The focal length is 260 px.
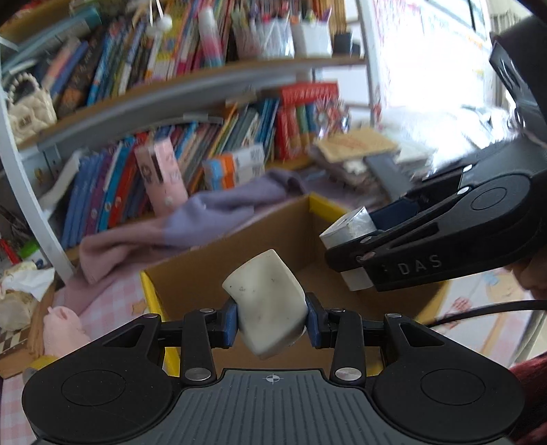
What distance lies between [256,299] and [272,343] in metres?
0.025

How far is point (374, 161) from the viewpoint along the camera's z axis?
508mm

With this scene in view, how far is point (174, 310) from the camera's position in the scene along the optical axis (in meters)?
0.290

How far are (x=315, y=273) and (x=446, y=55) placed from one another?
1.913m

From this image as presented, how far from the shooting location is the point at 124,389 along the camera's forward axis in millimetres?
46

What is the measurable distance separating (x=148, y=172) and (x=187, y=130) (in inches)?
5.69

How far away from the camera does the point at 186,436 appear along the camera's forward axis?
3.6 cm

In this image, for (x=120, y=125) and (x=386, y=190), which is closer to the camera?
(x=386, y=190)

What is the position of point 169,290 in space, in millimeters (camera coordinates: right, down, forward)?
(-123, 79, 277)

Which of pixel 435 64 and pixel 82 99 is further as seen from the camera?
pixel 435 64

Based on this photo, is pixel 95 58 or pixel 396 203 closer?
pixel 396 203

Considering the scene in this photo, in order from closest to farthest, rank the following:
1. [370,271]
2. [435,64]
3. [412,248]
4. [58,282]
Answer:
[412,248], [370,271], [58,282], [435,64]

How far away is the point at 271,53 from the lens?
483 millimetres

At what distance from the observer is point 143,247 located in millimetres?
446

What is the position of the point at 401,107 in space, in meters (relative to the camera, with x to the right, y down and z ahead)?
(0.661, -0.606, 1.130)

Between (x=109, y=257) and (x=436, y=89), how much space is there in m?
1.867

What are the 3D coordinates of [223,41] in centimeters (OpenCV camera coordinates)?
(-11.8, -42.8, 49.1)

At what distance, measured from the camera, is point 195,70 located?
19.76 inches

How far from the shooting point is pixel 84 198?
476mm

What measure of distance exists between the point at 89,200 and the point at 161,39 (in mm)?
399

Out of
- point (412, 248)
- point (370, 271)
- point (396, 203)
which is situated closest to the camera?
point (412, 248)

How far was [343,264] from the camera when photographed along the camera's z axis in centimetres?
14.8

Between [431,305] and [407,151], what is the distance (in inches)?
19.39
